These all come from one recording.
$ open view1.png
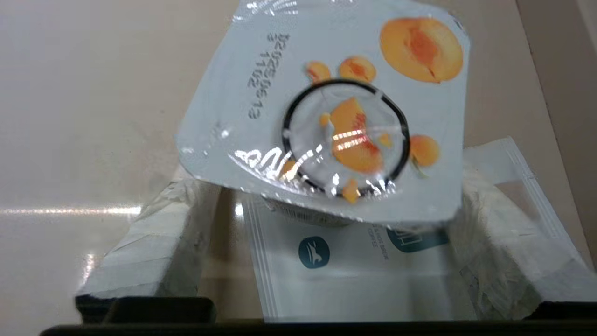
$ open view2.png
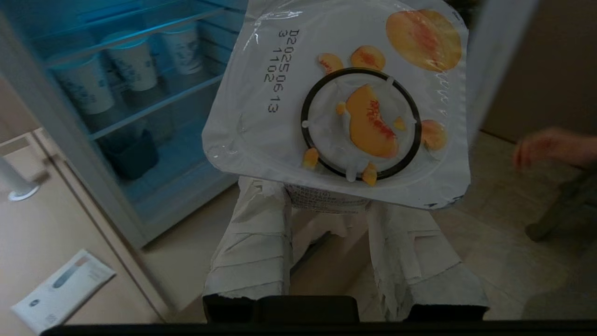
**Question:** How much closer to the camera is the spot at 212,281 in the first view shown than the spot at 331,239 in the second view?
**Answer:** 0.728 m.

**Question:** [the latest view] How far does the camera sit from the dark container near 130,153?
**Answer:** 0.572 m.

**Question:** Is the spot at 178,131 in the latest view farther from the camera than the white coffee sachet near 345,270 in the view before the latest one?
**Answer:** Yep.

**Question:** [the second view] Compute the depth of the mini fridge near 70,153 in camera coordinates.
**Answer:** 0.378 m.

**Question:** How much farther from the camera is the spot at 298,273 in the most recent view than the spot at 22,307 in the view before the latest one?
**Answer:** 0.649 m.

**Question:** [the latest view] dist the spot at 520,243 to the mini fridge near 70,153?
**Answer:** 1.847 m.

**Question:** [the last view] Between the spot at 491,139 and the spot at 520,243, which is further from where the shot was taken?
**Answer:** The spot at 491,139.

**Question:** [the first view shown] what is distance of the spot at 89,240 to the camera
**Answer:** 0.383 m.

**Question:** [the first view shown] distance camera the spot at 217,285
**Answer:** 0.382 m.

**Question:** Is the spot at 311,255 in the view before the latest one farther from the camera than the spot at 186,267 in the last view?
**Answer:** Nope.

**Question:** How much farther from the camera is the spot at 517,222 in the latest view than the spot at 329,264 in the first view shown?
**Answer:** 1.218 m.

